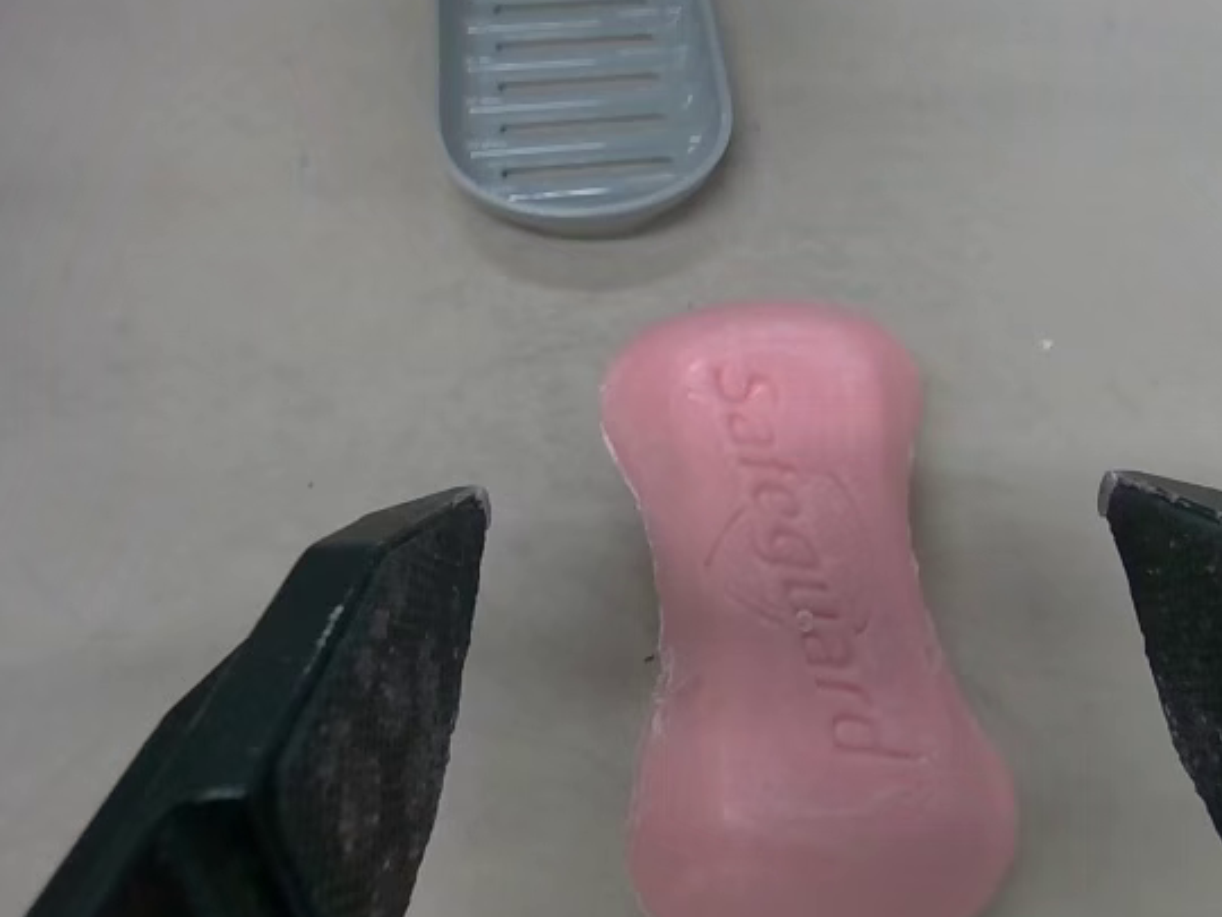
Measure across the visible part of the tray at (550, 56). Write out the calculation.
Actual size ≈ 6.1 cm
Edge pixels: (439, 58), (722, 53)
Apparent size = √((722 - 439)² + (58 - 53)²) = 283 px
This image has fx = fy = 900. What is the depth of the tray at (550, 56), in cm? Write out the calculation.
Distance = focal length · actual size / apparent size = 900 · 6.1 / 283 = 19.4 cm
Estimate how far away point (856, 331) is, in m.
0.136
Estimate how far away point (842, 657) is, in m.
0.111
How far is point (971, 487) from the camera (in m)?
0.147
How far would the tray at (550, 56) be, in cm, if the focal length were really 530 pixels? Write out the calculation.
Distance = focal length · actual size / apparent size = 530 · 6.1 / 283 = 11.4 cm
